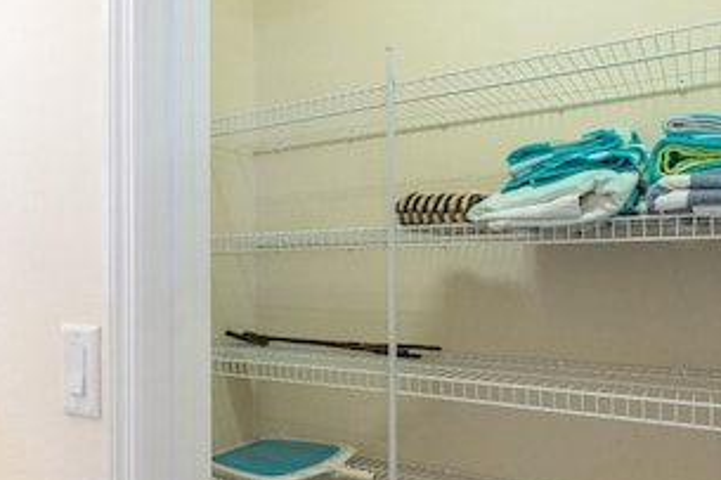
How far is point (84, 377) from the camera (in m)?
0.761
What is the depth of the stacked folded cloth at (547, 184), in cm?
102.6
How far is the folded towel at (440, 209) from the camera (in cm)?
129.4
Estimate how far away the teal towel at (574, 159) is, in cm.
104.1
